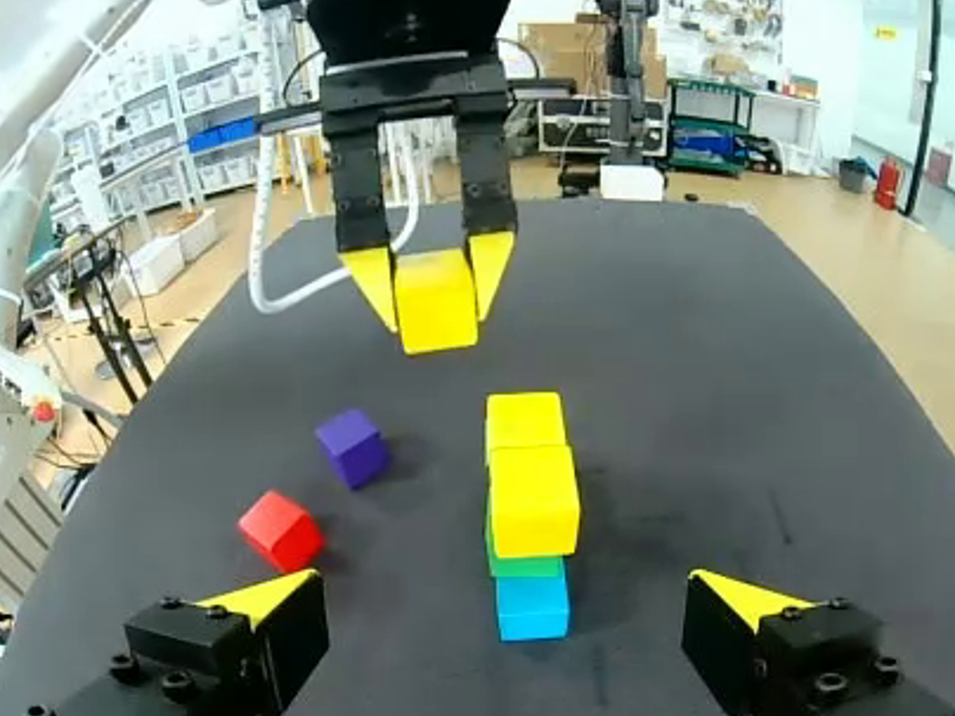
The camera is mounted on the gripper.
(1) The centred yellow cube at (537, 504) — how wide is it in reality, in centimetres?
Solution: 3.0 centimetres
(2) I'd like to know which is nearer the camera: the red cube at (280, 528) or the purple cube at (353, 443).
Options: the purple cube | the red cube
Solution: the red cube
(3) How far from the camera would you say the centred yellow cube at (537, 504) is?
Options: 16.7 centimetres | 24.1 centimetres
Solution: 16.7 centimetres
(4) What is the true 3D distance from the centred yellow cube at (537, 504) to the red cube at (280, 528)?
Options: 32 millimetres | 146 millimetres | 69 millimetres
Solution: 146 millimetres
